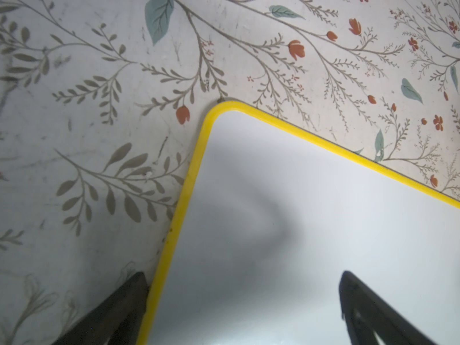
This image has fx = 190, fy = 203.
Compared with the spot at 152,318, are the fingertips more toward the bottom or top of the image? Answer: Top.
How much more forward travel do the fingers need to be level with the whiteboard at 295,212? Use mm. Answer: 43 millimetres.
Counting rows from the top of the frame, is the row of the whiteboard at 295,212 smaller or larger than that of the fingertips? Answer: Smaller.
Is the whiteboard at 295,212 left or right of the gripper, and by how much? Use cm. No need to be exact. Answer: Right by 4 centimetres.
